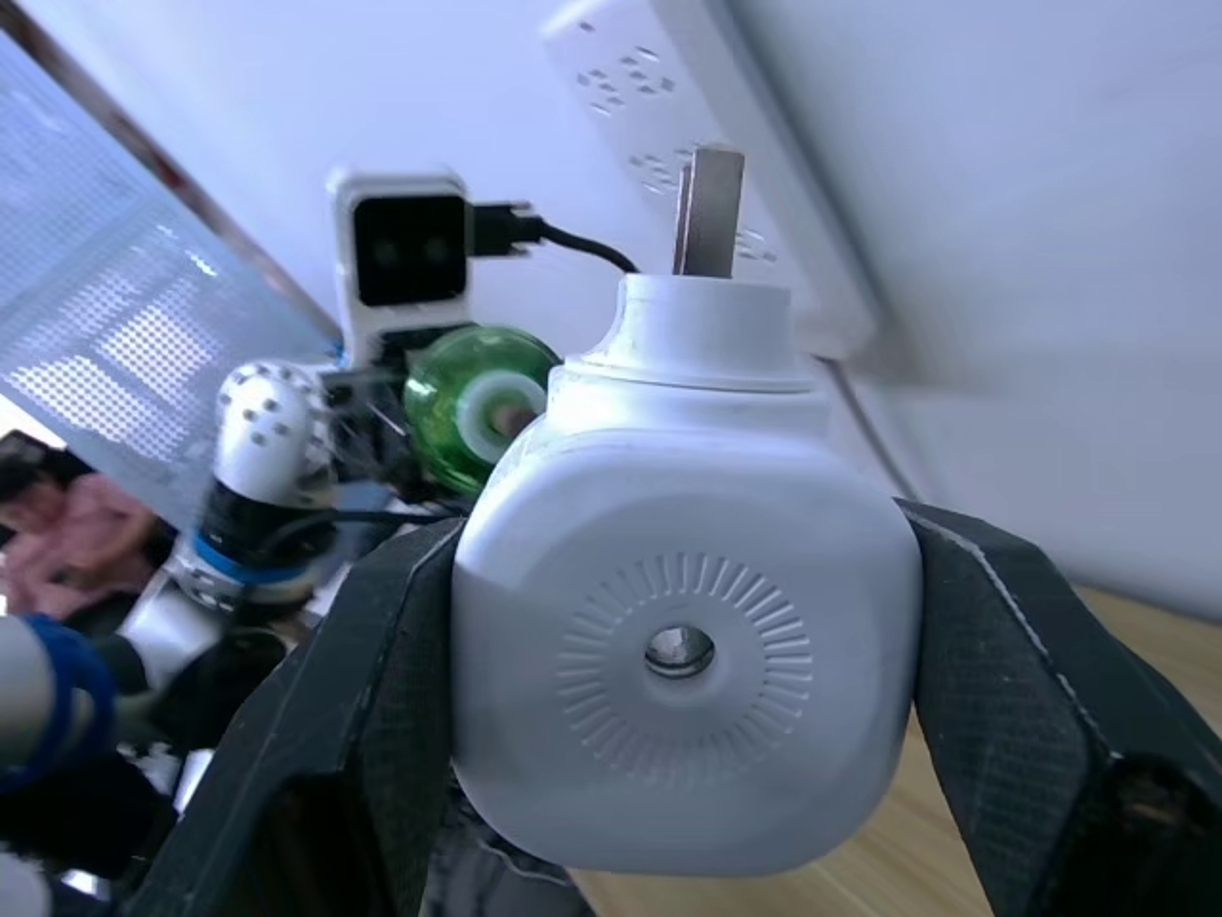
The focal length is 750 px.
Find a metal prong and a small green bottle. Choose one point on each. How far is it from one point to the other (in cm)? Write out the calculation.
Metal prong: pixel (711, 191), depth: about 9.6 cm
Small green bottle: pixel (478, 386), depth: about 23.1 cm
Difference across the image: about 5.6 cm
Depth difference = 23.1 - 9.6 = 13.5 cm
Total distance = sqrt(difference across the image^2 + depth difference^2) = sqrt(5.6^2 + 13.5^2) = 14.6 cm
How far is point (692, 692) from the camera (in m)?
0.09
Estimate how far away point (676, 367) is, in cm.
8.8
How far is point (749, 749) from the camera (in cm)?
8.9
